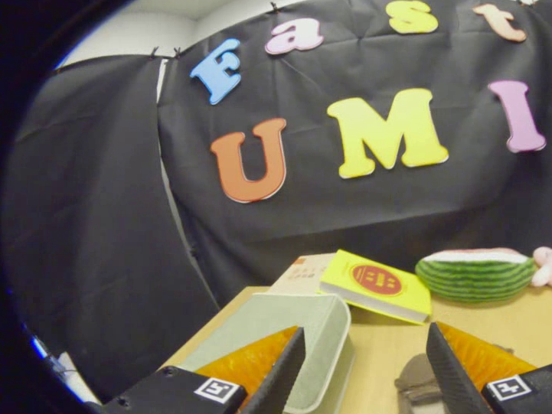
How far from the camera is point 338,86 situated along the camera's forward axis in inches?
29.55

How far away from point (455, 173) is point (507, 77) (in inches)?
18.69

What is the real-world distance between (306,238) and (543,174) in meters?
0.888

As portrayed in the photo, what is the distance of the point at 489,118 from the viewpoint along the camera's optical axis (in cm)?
50.1

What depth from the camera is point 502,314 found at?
1.017 ft

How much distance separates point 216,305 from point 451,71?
147.6cm

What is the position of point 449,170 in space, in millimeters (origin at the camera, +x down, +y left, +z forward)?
(-144, -514, 608)

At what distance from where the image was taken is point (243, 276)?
1.052 m

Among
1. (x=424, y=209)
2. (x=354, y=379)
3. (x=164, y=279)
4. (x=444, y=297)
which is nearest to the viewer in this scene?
(x=354, y=379)

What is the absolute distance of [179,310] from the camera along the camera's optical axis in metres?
0.941

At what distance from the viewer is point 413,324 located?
16.99 inches

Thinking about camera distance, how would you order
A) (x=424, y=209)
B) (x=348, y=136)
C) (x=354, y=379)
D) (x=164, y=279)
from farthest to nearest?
1. (x=164, y=279)
2. (x=348, y=136)
3. (x=424, y=209)
4. (x=354, y=379)

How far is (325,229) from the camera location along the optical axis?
82.5cm

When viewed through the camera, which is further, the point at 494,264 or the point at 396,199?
the point at 396,199

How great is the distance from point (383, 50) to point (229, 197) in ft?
2.853

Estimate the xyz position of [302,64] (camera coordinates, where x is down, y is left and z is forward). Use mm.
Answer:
(-625, -41, 798)

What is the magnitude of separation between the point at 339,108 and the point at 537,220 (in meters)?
0.823

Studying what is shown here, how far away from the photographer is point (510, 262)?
12.80 inches

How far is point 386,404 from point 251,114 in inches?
42.47

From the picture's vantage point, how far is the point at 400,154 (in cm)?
68.2

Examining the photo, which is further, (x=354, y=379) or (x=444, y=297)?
(x=444, y=297)

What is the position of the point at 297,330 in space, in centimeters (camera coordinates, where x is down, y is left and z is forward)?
(8.8, -0.8, 13.8)

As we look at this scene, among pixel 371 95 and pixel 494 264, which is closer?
pixel 494 264
